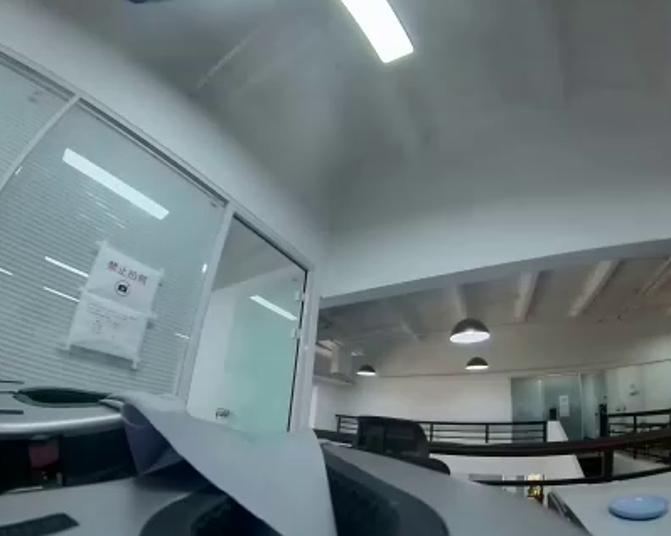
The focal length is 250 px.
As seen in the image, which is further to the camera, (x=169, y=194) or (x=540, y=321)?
(x=540, y=321)

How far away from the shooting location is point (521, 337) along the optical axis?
5135 mm

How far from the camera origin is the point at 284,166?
6.907 ft

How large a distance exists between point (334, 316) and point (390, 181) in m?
3.781

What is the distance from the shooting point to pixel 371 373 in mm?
5992

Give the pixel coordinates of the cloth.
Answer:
(262, 499)

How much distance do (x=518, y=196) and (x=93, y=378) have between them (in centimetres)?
265.0

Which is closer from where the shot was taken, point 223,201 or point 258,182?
point 223,201

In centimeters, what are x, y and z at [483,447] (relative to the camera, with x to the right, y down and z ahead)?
(87.5, 97.4, 113.2)

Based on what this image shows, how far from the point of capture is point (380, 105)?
6.776 ft

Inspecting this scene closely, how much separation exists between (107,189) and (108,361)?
0.746m

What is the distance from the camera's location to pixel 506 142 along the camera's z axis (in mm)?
1913

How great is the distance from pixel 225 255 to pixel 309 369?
1.023m

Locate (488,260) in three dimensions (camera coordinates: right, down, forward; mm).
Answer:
(1012, -76, 1601)

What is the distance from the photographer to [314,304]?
80.27 inches

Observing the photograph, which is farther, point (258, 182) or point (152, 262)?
point (258, 182)

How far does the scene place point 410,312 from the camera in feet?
17.711

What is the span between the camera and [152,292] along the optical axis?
3.190ft
